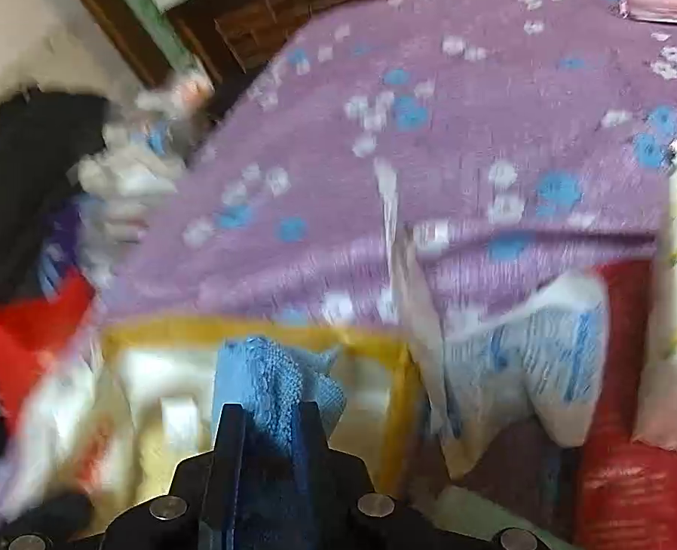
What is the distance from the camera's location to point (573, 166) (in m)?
0.226

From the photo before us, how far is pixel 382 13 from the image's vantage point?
484mm

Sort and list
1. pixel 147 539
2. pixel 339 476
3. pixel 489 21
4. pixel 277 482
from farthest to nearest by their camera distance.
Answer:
1. pixel 489 21
2. pixel 277 482
3. pixel 339 476
4. pixel 147 539

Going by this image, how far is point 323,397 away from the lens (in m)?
0.129

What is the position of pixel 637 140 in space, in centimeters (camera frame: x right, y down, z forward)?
(17.3, -7.7, 21.9)

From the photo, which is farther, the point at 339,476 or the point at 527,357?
the point at 527,357

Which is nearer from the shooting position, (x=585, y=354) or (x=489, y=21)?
(x=585, y=354)

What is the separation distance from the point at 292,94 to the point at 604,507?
0.403m

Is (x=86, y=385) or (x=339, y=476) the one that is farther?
(x=86, y=385)

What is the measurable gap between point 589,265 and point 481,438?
94 mm

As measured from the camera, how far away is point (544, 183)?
22.6 centimetres

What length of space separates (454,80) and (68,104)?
1.140m

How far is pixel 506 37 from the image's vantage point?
0.351 m

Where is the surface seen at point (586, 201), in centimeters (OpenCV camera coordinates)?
(12.3, -3.6, 20.5)

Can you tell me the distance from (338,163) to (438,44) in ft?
0.585

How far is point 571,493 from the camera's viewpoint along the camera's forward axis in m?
0.129

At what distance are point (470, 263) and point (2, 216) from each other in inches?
43.07

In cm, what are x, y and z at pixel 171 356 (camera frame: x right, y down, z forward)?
(-8.4, 4.1, 22.3)

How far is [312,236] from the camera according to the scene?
267 mm

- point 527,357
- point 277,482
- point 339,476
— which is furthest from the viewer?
point 527,357

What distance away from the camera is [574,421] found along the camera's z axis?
0.411 ft

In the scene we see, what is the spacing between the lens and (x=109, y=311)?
0.290 metres

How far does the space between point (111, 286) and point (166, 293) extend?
0.221 ft
